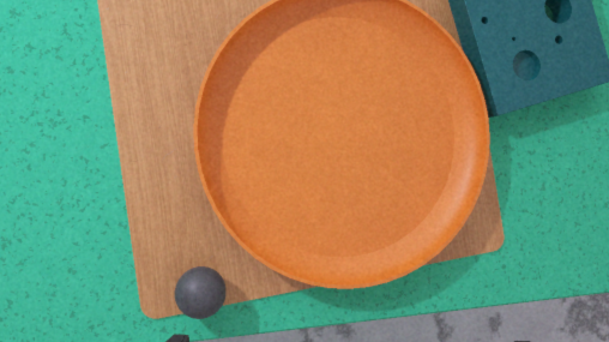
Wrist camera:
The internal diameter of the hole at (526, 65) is 3 centimeters.
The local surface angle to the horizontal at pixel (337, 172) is 0 degrees.
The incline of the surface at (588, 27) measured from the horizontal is 0 degrees.
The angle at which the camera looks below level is 79 degrees.
